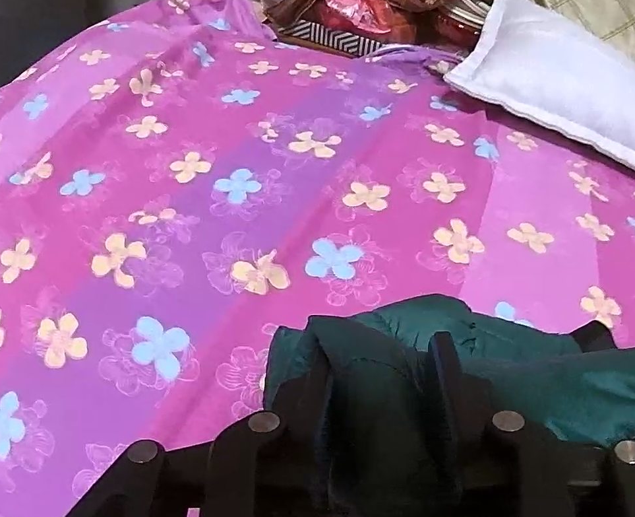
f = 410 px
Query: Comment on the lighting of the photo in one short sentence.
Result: The scene is evenly lit, bright enough to show the colours and patterns clearly.
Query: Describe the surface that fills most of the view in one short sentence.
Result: It is a bed covered with a pink and purple sheet printed with yellow and blue flowers.
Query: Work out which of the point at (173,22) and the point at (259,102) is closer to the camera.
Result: point at (259,102)
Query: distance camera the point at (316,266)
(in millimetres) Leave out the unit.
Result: 274
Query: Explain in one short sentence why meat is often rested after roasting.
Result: Resting lets the juices settle back into the meat so that fewer run out when it is cut.
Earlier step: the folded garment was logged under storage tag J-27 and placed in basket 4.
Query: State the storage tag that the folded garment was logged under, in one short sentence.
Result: The folded garment was logged under storage tag J-27.
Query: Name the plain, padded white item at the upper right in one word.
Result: Pillow
